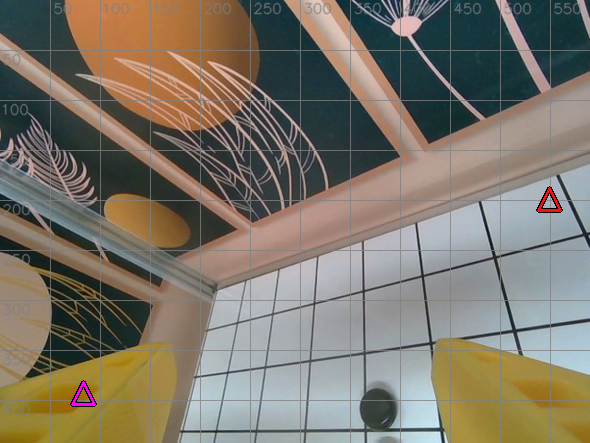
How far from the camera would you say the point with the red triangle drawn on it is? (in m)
Close to 0.473 m.
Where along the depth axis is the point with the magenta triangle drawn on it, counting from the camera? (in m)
Close to 0.070 m.
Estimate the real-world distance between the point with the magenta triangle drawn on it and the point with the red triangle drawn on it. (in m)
Close to 0.554 m.
